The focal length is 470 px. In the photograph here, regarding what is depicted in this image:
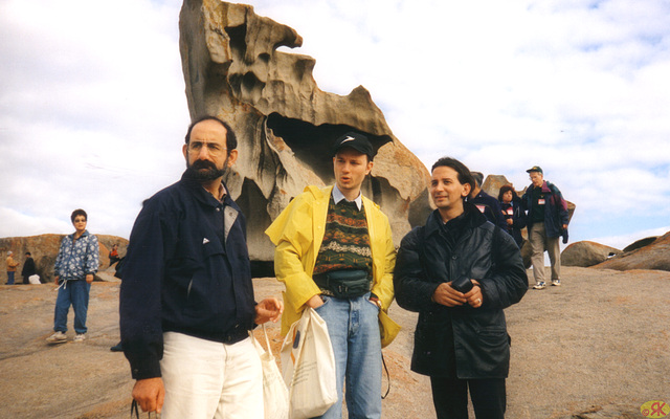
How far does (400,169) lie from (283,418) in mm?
11132

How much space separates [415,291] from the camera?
2.76 metres

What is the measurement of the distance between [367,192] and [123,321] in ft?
35.7

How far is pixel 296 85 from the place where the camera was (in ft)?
36.6

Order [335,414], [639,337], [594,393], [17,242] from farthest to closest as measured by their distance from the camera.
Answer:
1. [17,242]
2. [639,337]
3. [594,393]
4. [335,414]

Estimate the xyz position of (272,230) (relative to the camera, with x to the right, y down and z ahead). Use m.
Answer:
(-0.37, 0.13, 2.83)

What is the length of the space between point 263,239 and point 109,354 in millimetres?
4524

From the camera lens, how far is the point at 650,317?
229 inches

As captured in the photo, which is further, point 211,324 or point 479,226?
point 479,226

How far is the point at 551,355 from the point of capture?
5.18 metres

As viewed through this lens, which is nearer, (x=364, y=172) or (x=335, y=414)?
(x=335, y=414)

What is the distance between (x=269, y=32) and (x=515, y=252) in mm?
8777

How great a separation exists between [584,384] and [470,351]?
2.59 metres

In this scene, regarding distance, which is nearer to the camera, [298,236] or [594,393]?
[298,236]

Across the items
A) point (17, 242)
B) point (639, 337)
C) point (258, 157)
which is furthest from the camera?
point (17, 242)

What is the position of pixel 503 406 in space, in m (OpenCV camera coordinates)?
(0.93, 1.09, 2.60)

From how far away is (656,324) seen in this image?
556 cm

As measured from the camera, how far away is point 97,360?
5.86 m

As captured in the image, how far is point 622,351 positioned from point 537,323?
126cm

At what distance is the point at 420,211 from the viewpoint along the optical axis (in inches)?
554

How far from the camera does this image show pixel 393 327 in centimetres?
284

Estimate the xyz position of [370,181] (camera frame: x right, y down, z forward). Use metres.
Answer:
(0.93, -0.73, 12.51)

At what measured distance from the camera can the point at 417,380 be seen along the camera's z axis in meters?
4.80
